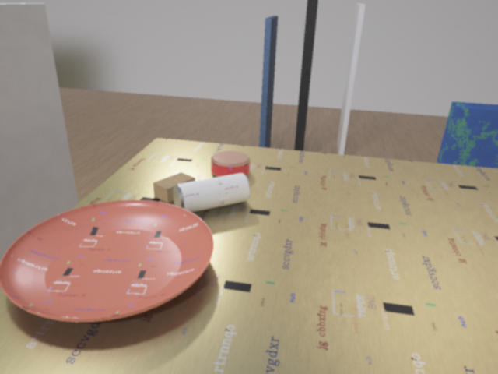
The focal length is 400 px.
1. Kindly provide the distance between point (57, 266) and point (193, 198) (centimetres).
23
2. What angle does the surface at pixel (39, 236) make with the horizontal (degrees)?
36
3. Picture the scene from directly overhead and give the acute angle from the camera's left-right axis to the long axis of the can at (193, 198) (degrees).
27
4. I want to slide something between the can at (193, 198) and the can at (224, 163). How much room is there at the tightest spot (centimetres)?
7
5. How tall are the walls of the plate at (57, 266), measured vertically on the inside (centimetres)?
3
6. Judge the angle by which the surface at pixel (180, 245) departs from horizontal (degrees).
18
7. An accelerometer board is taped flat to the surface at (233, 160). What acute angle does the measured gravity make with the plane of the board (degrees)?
88
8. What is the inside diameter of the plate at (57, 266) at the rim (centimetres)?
28
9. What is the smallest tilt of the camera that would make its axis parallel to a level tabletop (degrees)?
26
